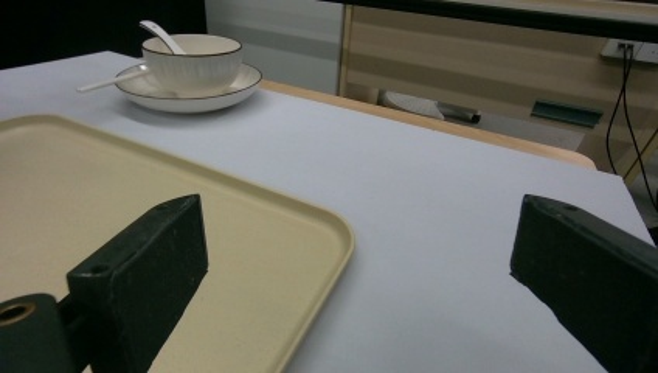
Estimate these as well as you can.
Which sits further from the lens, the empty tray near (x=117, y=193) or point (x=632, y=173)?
Point (x=632, y=173).
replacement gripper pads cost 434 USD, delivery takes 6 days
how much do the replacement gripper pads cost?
434 USD
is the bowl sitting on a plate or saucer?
yes, it is
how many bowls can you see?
one
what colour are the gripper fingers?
black
